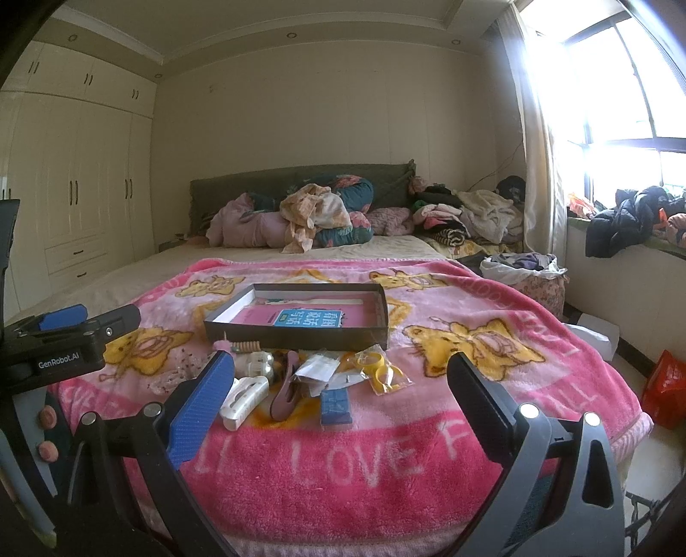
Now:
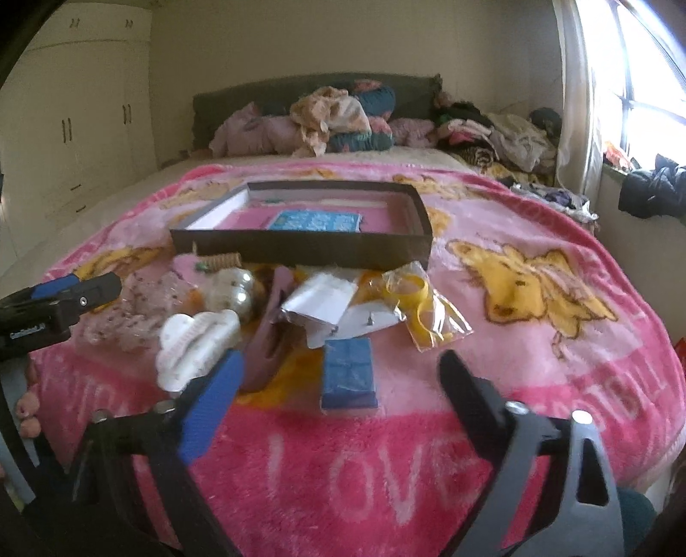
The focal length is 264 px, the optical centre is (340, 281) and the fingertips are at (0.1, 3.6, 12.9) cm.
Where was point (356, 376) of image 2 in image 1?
[339, 406]
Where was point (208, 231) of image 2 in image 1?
[233, 324]
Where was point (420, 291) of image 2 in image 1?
[378, 361]
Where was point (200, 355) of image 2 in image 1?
[247, 400]
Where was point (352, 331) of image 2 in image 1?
[337, 386]
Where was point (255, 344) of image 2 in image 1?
[280, 395]
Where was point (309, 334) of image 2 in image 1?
[311, 389]
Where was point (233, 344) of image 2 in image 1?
[266, 395]
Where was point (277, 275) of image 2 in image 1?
[289, 356]
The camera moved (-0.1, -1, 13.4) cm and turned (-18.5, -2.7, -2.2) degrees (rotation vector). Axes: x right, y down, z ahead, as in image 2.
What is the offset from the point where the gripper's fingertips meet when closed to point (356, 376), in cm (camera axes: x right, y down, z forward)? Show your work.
Match in image 1: (339, 406)
Lens distortion: too large to triangulate
Depth ~ 13.5 cm
Right of the camera ~ 0.8 cm
Down from the camera ~ 5.1 cm
Offset = (right, down, depth) - fingertips = (0.8, 5.1, 13.5) - (0.1, 3.6, 12.9) = (0.7, 1.5, 0.6) cm
Between the fingers? maybe
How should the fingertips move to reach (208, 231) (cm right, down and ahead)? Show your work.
Match in image 1: (233, 324)
Lens distortion: too large to triangulate
Depth ~ 25.9 cm
Right of the camera ~ -14.4 cm
Down from the camera ~ -5.4 cm
Offset = (right, down, depth) - fingertips = (-14.4, -5.4, 25.9) - (0.1, 3.6, 12.9) = (-14.5, -9.0, 13.0) cm
Between the fingers? no
